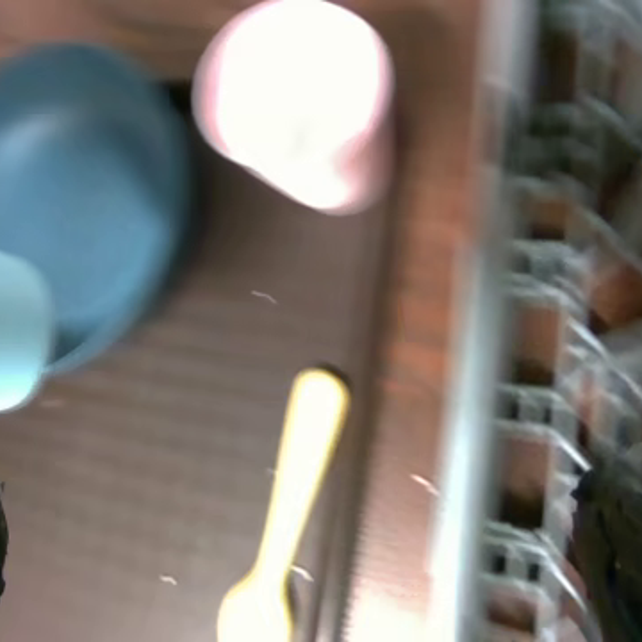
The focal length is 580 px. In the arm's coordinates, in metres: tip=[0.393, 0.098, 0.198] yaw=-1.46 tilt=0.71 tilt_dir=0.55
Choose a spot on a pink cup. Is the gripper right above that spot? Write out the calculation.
Pink cup: at (293, 82)
Spot straight below the gripper: (421, 468)
Error right in the image ≈ -0.044 m
Error up in the image ≈ 0.176 m
Image right, in the arm's axes = (cos(yaw), sin(yaw)) = (cos(-1.46), sin(-1.46)) = (0.111, -0.994)
Image up, in the arm's axes = (-sin(yaw), cos(yaw)) = (0.994, 0.111)
Move = error right × image right + error up × image up = -0.044 × (0.111, -0.994) + 0.176 × (0.994, 0.111) = (0.170, 0.063) m
New position = tip + move = (0.393, 0.098) + (0.170, 0.063) = (0.563, 0.161) m
Distance to move = √(0.170² + 0.063²) = 0.181 m
Lined up (within 0.02 m)? 0.181 ≥ 0.02, so no
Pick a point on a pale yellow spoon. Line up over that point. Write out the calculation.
Pale yellow spoon: at (266, 585)
Spot straight below the gripper: (421, 468)
Error right in the image ≈ -0.078 m
Error up in the image ≈ -0.060 m
Image right, in the arm's axes = (cos(yaw), sin(yaw)) = (cos(-1.46), sin(-1.46)) = (0.111, -0.994)
Image up, in the arm's axes = (-sin(yaw), cos(yaw)) = (0.994, 0.111)
Move = error right × image right + error up × image up = -0.078 × (0.111, -0.994) + (-0.060) × (0.994, 0.111) = (-0.068, 0.071) m
New position = tip + move = (0.393, 0.098) + (-0.068, 0.071) = (0.325, 0.169) m
Distance to move = √((-0.068)² + 0.071²) = 0.098 m
Lined up before moving (within 0.02 m)? 0.098 ≥ 0.02, so no
